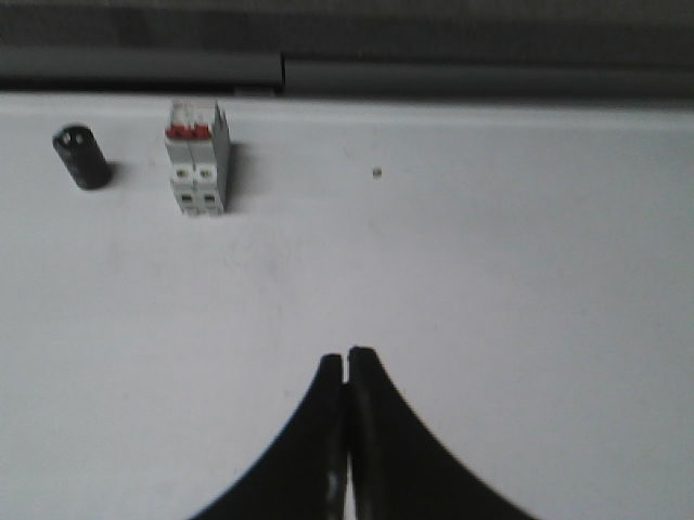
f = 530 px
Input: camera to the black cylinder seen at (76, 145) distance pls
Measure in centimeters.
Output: 41.6
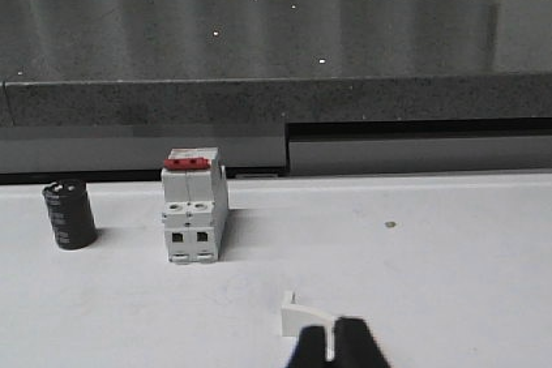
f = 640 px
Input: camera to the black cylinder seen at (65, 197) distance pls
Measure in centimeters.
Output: 46.9
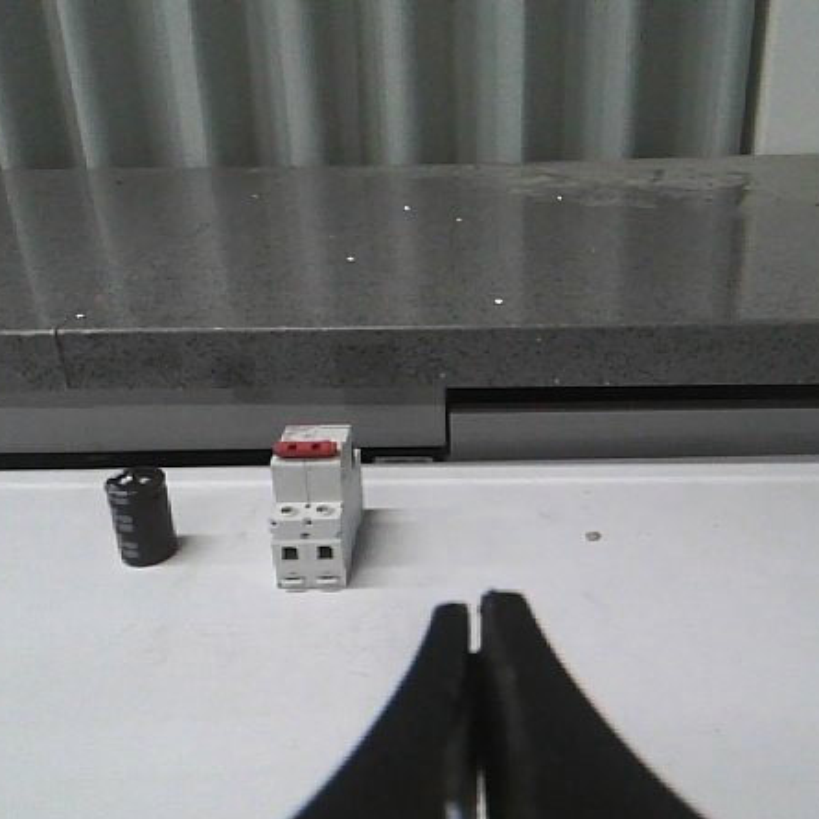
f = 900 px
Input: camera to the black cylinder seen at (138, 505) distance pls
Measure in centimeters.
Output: 47.2
